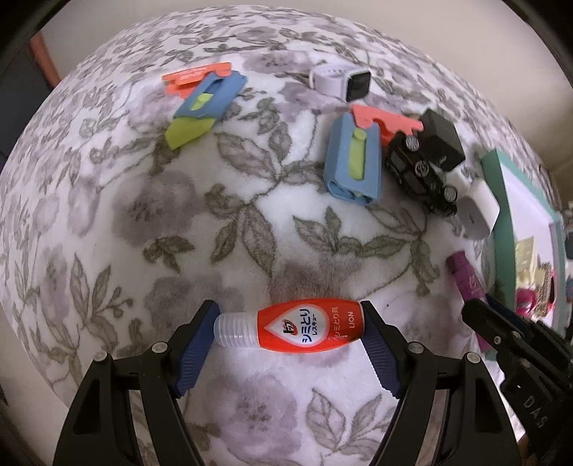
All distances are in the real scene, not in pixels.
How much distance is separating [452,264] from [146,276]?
0.217 m

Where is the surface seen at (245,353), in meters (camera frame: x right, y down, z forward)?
(-0.023, 0.062, 0.115)

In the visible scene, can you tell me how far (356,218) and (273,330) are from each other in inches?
3.47

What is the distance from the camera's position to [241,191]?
5.39 inches

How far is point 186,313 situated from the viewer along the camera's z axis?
117 millimetres

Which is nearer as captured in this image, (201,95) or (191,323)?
(191,323)

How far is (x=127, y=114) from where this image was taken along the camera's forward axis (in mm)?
149

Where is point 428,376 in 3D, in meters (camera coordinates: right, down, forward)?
(0.049, 0.045, 0.054)

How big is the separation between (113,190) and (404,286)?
227mm

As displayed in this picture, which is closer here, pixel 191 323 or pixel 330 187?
pixel 191 323

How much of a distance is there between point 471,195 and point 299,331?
0.168m

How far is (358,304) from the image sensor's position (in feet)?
0.354

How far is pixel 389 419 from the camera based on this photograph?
10.8cm

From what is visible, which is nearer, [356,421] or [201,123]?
[356,421]

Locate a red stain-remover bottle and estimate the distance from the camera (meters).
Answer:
[297,328], 0.098 meters

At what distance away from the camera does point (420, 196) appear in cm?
13.1

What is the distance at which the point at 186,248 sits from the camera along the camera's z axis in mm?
126

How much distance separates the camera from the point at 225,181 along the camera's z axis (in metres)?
0.138
